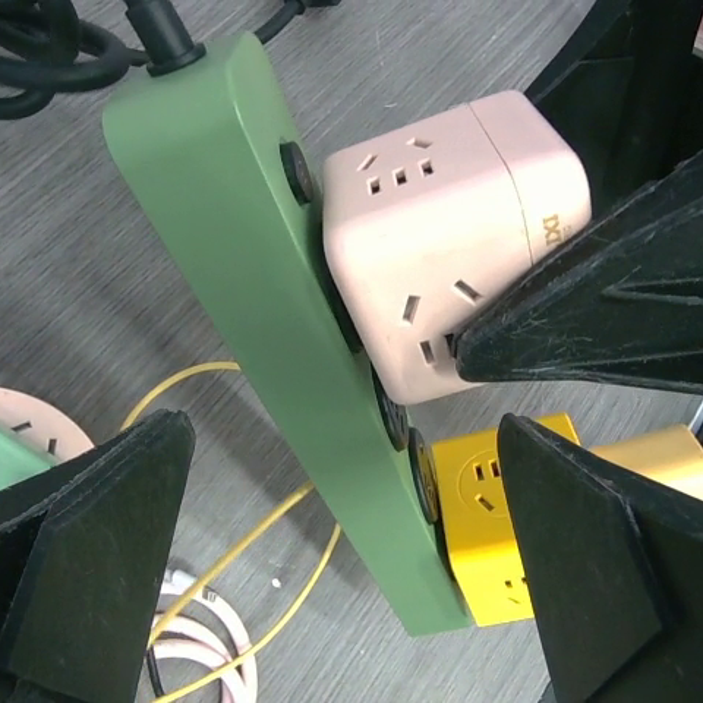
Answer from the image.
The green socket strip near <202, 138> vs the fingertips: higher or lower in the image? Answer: higher
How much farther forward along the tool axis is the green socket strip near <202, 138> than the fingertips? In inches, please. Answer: 1 in
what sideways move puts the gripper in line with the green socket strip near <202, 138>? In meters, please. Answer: 0.03 m to the left
